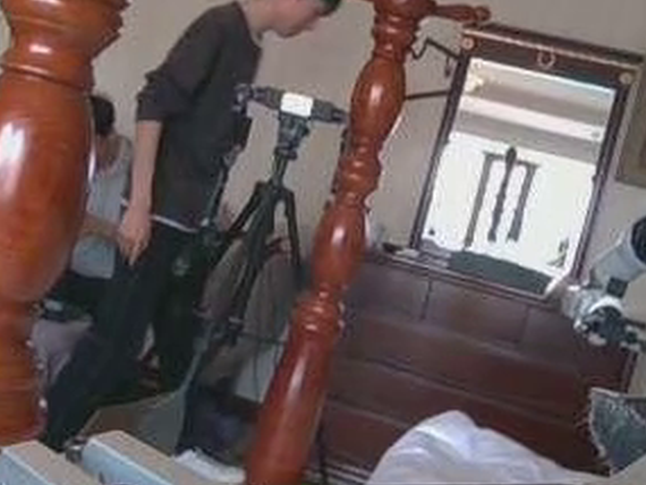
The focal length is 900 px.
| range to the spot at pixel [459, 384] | 3.26 m |
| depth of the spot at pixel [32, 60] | 0.51 m |
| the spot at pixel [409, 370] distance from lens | 3.30 m |
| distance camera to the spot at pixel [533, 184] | 3.61 m |
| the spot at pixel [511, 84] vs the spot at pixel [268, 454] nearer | the spot at pixel [268, 454] |
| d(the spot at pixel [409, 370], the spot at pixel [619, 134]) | 1.27 m |
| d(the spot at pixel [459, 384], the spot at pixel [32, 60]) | 2.89 m |
